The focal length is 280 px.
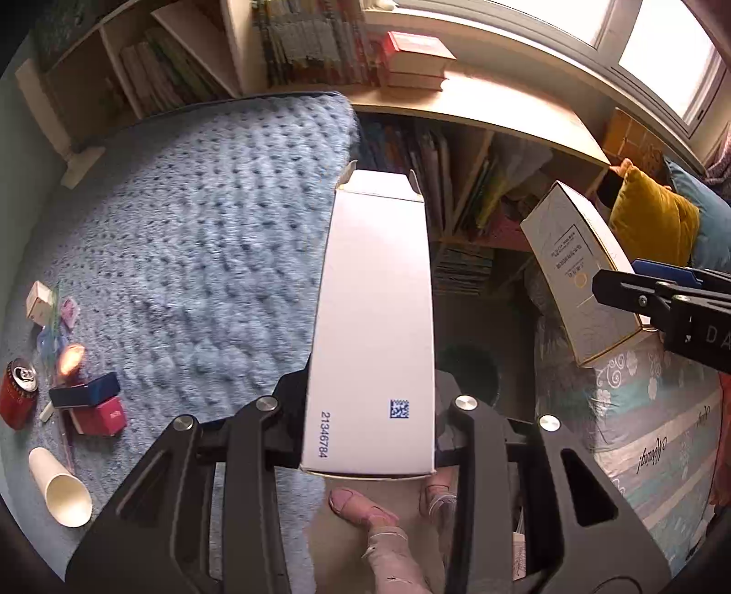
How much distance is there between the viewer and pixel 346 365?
0.074 meters

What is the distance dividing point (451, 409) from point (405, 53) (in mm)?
493

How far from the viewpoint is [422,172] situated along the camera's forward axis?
0.554 meters

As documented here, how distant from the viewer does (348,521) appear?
27.64 inches

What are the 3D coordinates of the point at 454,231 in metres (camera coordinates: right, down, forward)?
(0.231, -0.142, 0.702)

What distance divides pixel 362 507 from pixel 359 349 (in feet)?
3.044

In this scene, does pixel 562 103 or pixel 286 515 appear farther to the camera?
pixel 562 103

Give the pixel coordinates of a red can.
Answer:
(18,393)

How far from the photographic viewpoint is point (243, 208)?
258 mm

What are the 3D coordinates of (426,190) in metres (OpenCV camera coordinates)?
(0.135, -0.216, 0.602)

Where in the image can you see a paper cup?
(61, 489)

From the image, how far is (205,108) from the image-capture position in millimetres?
347

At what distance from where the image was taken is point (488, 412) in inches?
2.82

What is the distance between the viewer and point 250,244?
24.0 centimetres

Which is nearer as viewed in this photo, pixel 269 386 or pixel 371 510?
pixel 269 386

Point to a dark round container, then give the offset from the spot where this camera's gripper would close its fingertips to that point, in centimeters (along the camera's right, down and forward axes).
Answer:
(470, 370), offset (32.0, 22.3, 66.4)

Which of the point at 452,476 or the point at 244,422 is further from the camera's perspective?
the point at 452,476

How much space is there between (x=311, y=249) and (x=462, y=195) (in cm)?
43.4

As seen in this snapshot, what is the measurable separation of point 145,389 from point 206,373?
0.238 feet

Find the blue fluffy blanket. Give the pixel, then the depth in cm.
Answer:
(205, 237), 24.3 cm

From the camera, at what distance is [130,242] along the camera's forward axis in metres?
0.241

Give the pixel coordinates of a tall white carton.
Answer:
[374,320]
